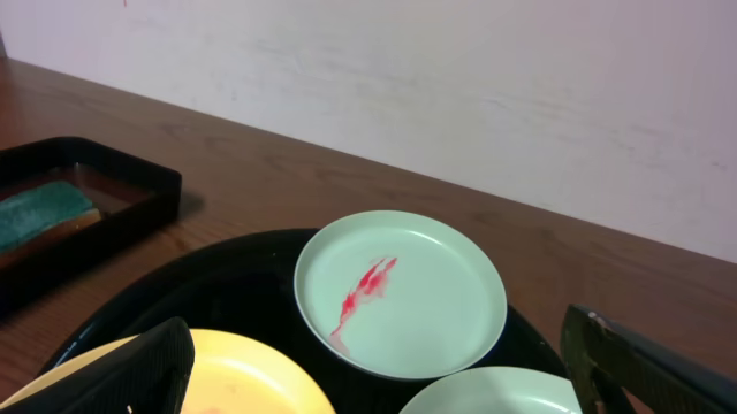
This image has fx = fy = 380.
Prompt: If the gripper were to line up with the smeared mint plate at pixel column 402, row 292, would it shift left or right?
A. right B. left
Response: A.

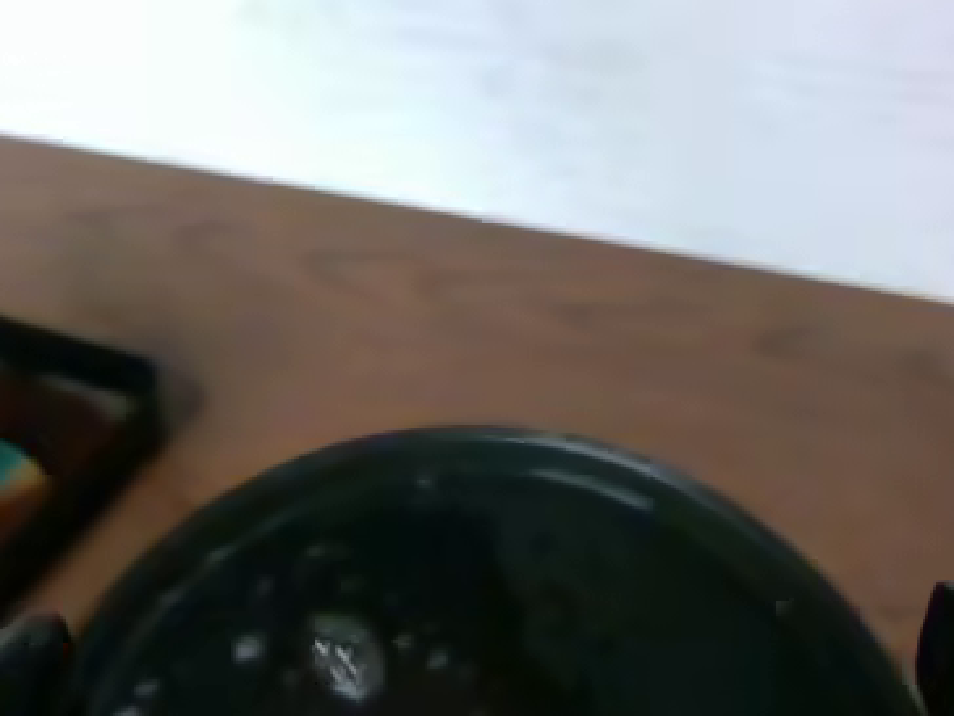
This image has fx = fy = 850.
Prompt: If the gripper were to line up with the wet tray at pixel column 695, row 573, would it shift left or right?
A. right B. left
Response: A.

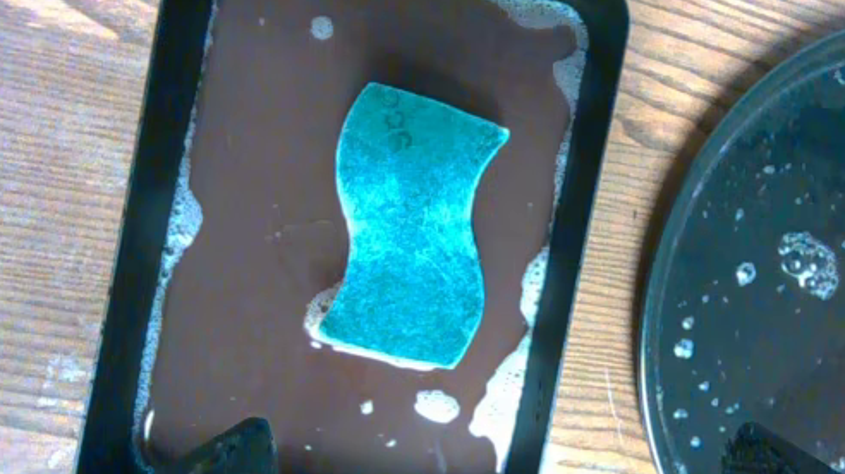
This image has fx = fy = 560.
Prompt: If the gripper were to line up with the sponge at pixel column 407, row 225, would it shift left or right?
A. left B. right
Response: A.

